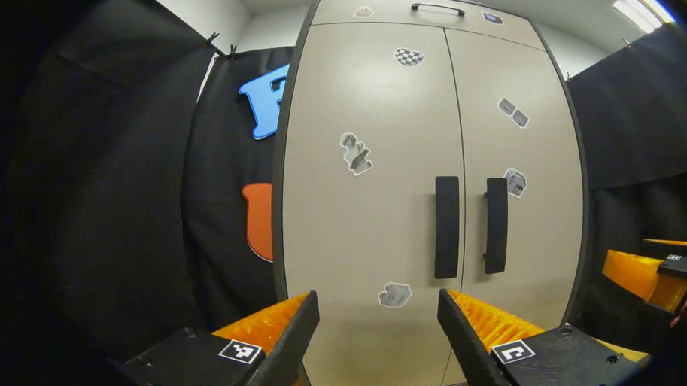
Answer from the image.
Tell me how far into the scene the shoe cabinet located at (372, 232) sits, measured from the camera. Estimated at 29.8 cm.
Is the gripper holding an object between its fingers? No, the gripper is empty.
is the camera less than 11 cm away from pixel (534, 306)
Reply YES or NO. NO
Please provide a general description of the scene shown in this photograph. A tall beige cabinet with double doors and several stickers on its surface stands in front of black fabric hangings. Large blue and orange shapes are visible on the fabric to the left of the cabinet. Gripper fingers with orange pads extend into the view from the bottom, and another orange and black device is partly visible at the right edge.
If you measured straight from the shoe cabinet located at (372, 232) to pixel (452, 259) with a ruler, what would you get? About 10.8 cm apart.
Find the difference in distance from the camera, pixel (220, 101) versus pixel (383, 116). Depth difference is 47.5 cm.
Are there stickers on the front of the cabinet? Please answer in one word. Yes.
